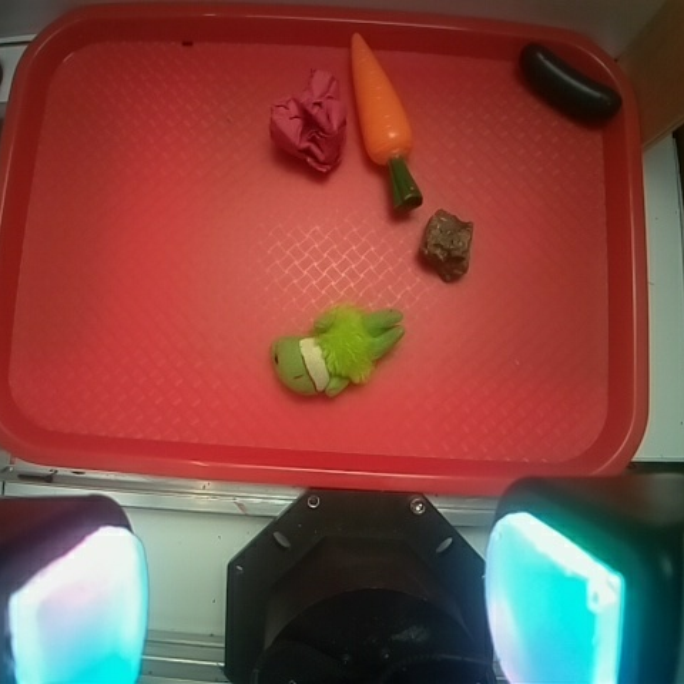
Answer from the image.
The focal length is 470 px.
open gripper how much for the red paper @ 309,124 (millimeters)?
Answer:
The width across the red paper @ 309,124 works out to 44 millimeters.
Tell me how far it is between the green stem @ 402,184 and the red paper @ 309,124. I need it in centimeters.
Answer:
The distance of the green stem @ 402,184 from the red paper @ 309,124 is about 6.5 centimeters.
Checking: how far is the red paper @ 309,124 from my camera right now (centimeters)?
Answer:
Relative to the camera, the red paper @ 309,124 sits at a depth of 27.3 centimeters.
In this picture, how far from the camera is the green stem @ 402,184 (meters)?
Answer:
Relative to the camera, the green stem @ 402,184 sits at a depth of 0.278 meters.
